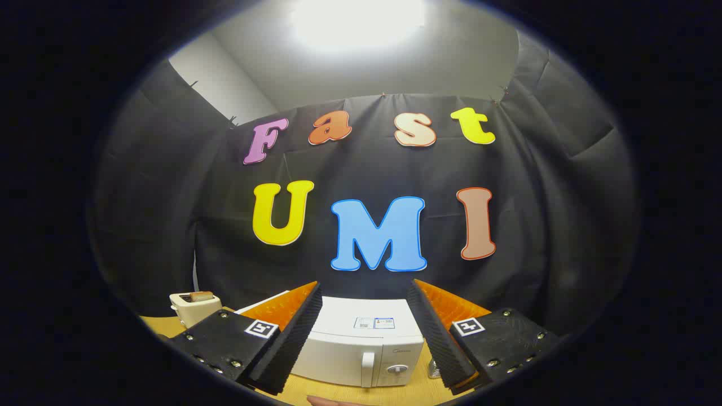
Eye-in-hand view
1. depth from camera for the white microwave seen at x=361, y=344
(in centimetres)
Approximately 24.5 centimetres
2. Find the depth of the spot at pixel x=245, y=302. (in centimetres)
Approximately 62.5 centimetres
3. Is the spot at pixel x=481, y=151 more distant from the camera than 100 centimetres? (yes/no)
No
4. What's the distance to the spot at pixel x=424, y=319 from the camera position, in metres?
Approximately 0.095 metres
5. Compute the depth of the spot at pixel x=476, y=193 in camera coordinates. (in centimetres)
Approximately 58.0 centimetres
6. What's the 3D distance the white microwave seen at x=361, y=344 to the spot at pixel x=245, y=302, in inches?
Approximately 28.2 inches
